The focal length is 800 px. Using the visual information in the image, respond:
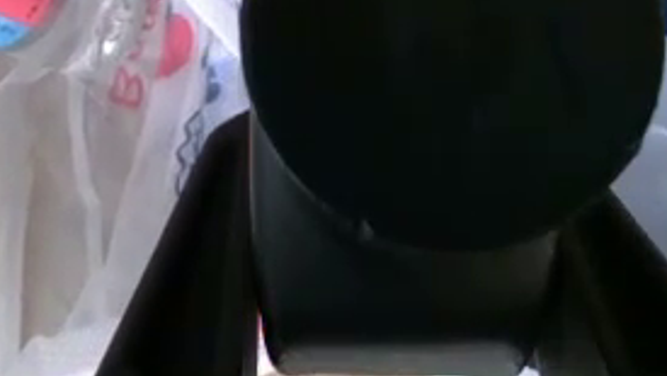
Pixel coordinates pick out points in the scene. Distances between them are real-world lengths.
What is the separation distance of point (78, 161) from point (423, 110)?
0.281 meters

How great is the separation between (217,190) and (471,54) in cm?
5.1

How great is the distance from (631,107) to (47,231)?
297mm

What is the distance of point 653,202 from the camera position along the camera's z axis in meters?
0.168

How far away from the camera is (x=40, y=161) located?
0.332 m

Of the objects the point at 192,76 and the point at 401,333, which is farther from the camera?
the point at 192,76

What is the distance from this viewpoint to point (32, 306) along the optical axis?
0.331m

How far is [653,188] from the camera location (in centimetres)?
16.8

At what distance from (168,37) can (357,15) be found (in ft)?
0.844

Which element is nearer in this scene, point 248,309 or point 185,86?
point 248,309

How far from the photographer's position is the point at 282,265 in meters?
0.092

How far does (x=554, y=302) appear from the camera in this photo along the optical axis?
100 mm

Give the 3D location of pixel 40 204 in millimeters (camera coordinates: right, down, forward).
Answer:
(-124, 7, 328)

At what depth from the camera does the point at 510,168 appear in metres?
0.067

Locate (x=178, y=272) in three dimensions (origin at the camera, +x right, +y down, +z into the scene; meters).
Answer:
(-0.019, 0.010, 0.096)

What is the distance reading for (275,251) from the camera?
9.2 centimetres

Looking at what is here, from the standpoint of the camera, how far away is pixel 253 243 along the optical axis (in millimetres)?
96

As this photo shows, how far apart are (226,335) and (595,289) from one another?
0.043 meters

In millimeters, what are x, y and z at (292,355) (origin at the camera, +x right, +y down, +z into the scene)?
(-5, 20, 95)

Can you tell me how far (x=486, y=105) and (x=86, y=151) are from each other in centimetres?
28.2

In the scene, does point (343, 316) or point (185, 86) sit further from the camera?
point (185, 86)
